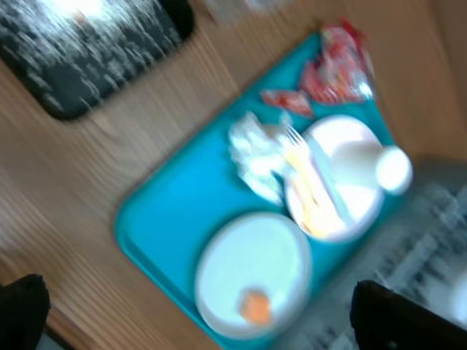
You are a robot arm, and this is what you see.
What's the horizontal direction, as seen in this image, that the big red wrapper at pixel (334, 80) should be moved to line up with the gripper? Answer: Left
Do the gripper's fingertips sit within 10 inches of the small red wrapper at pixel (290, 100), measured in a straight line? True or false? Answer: False
